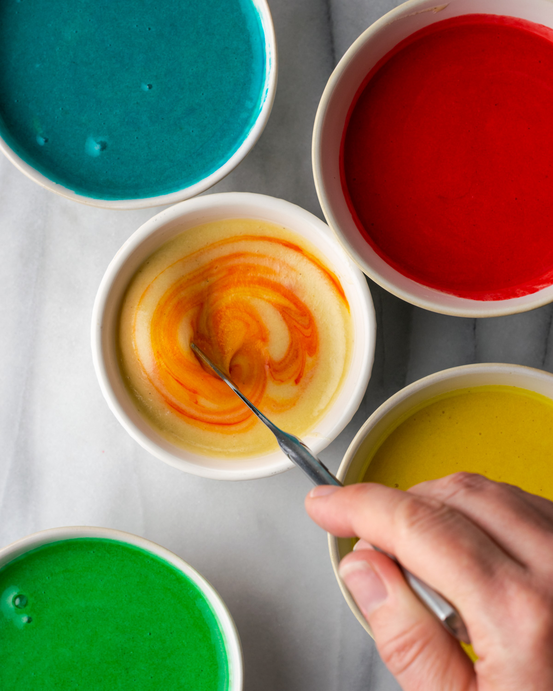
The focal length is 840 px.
> How much more distant from the viewpoint is the small white bowl seen at x=175, y=227 than the metal spatula seen at x=329, y=478?
1) 3in
2) 5in
1
> How far away does the point at x=150, y=406 sit from the point where this was shot?
1) 30in
2) 7in
3) 15in
4) 4in
3
> Depth to the point at x=103, y=123, please.
1) 3in
2) 8in
3) 14in
4) 4in
3
> how far away is the metal spatula seen at x=329, y=478 from the small white bowl seen at x=175, y=227
1) 5in
2) 10in
3) 17in
1
